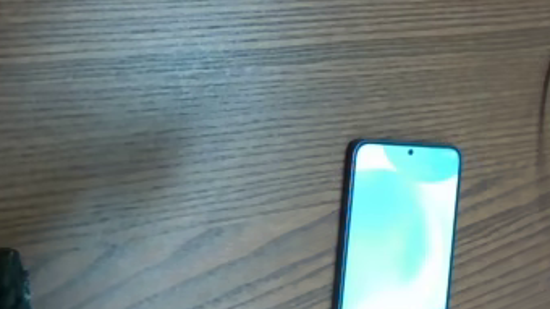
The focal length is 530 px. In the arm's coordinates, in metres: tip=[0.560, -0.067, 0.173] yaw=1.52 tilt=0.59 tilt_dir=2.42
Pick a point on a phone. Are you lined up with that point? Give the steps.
Phone: at (400, 173)
Going straight down, the gripper lands at: (140, 157)
Gap right in the picture ≈ 0.145 m
Gap up in the picture ≈ -0.014 m
Picture right, in the arm's axes = (cos(yaw), sin(yaw)) = (cos(1.52), sin(1.52)) = (0.051, 0.999)
Picture up, in the arm's axes = (-sin(yaw), cos(yaw)) = (-0.999, 0.051)
Move = gap right * picture right + gap up * picture up = 0.145 * (0.051, 0.999) + (-0.014) * (-0.999, 0.051) = (0.021, 0.144) m
Goal = tip + move = (0.560, -0.067) + (0.021, 0.144) = (0.581, 0.077) m
Length of the move = sqrt(0.021^2 + 0.144^2) = 0.146 m
Lined up (within 0.02 m)? 0.146 >= 0.02, so no
